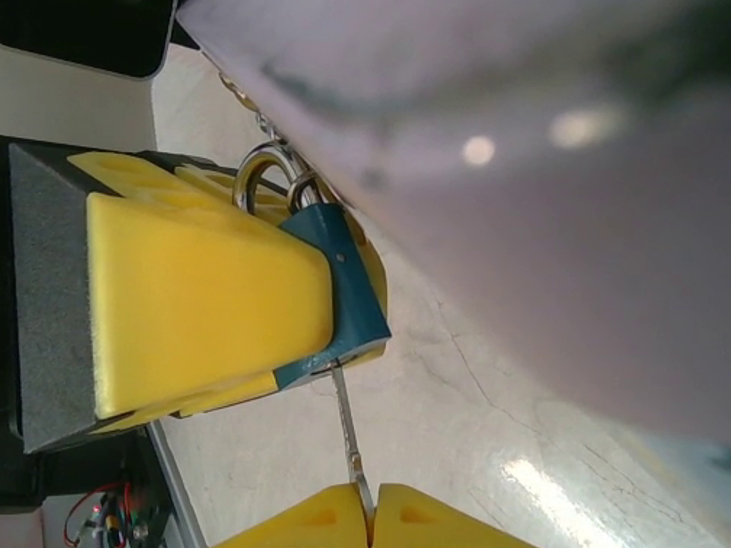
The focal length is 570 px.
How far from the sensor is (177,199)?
9.9 centimetres

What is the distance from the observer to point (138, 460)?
0.45 metres

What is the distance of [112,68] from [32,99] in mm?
20

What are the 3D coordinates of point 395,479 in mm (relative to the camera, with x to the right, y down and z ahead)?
(12, 83, 226)

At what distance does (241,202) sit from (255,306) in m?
0.03

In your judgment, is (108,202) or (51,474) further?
(51,474)

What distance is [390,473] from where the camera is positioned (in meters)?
0.23

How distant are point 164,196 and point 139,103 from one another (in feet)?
0.23

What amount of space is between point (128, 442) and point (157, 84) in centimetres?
36.0

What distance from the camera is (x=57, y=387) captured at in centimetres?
9.6

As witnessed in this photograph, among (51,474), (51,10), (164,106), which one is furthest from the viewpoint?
(164,106)

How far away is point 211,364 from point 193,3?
9.4 cm

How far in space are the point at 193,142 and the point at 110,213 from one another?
419 millimetres

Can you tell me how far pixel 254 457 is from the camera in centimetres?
32.1

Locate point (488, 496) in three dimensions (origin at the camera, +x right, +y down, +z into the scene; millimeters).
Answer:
(41, 75, 189)

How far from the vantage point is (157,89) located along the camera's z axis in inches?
23.22

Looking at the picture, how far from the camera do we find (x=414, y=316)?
0.759ft

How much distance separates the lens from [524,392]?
0.603 feet

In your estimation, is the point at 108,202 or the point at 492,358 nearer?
the point at 108,202

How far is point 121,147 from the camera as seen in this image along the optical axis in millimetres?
154

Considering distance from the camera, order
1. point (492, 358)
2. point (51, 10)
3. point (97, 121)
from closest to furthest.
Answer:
1. point (51, 10)
2. point (97, 121)
3. point (492, 358)

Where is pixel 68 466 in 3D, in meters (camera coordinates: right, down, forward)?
(-0.231, 0.150, 0.433)

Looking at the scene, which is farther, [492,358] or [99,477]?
[99,477]
